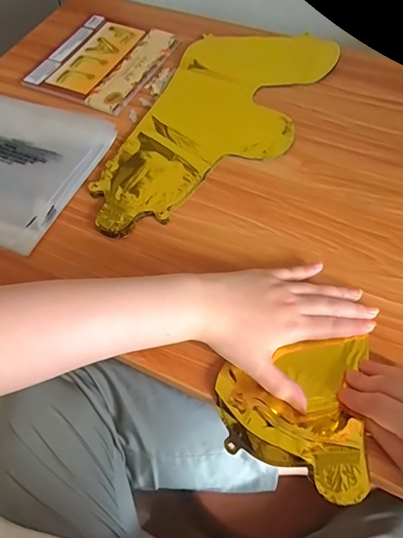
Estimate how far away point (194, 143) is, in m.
0.533
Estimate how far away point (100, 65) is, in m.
0.614
